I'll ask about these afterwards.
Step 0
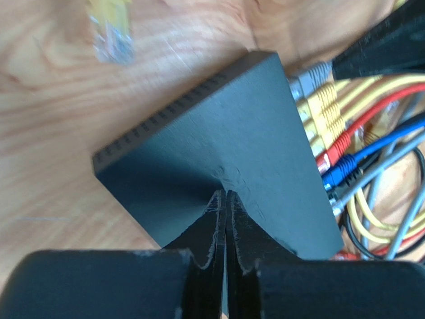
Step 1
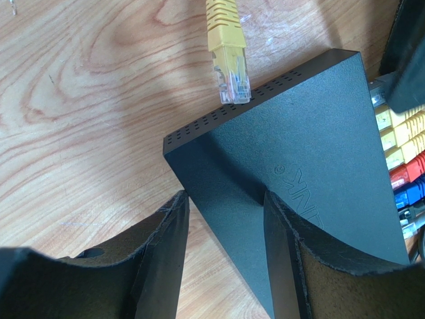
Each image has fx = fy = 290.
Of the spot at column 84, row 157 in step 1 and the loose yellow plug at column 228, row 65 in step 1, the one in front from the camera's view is the loose yellow plug at column 228, row 65 in step 1.
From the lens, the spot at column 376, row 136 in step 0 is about 21.7 centimetres away.
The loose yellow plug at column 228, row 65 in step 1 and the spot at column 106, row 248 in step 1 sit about 7.7 centimetres from each other.
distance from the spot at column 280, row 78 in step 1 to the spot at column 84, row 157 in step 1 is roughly 10.9 centimetres
